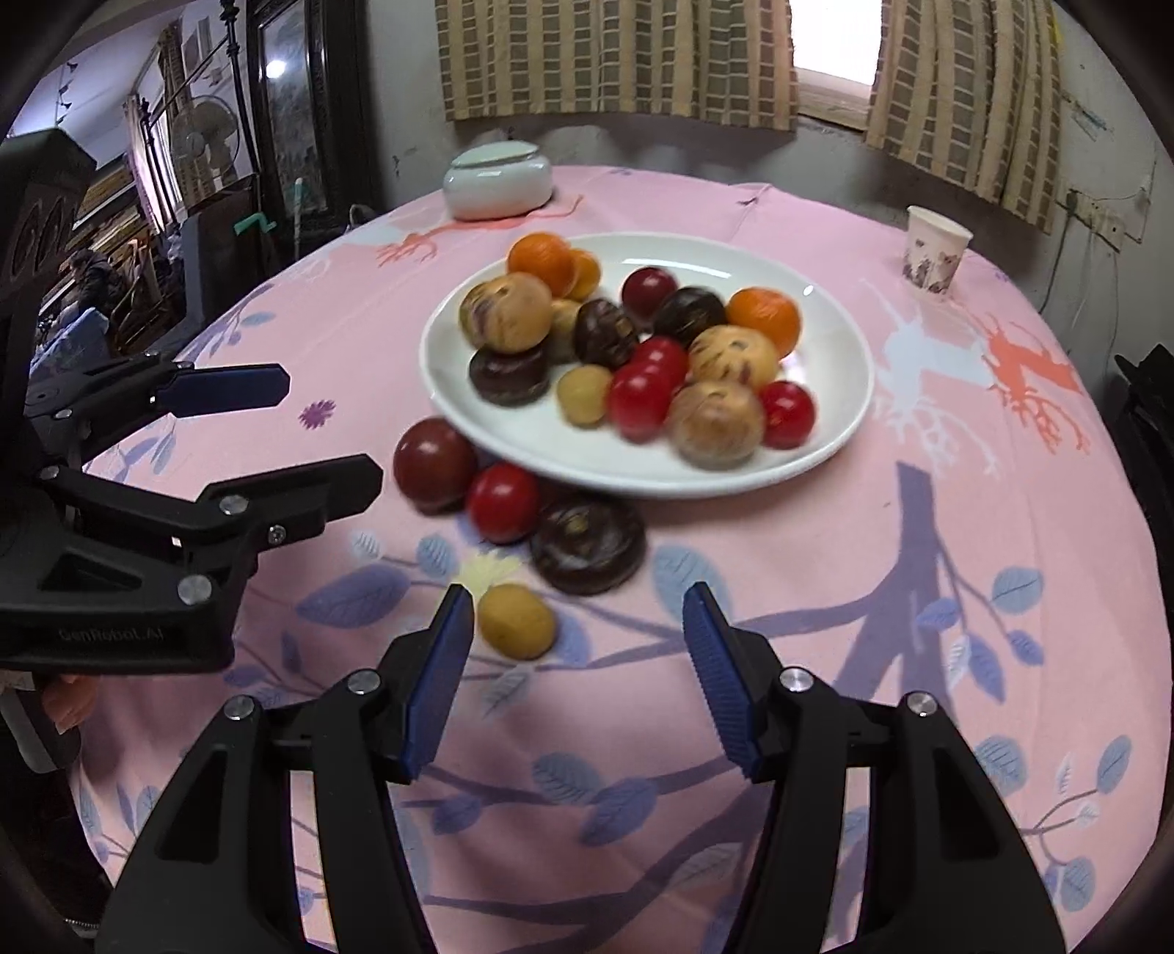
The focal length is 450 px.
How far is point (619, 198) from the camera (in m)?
0.47
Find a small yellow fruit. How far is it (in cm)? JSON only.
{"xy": [516, 621], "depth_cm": 14.2}
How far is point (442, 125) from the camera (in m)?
1.02
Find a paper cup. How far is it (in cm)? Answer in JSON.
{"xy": [936, 250], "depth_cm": 28.2}
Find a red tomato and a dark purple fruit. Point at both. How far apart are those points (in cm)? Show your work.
Red tomato: pixel (505, 503), depth ≈ 17.0 cm
Dark purple fruit: pixel (588, 544), depth ≈ 16.1 cm
Gap across the image ≈ 3.4 cm
Depth gap = 17.0 - 16.1 = 0.9 cm
Straight-line distance = √(gap across the image² + depth gap²) = √(3.4² + 0.9²) = 3.5 cm
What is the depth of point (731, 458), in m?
0.18
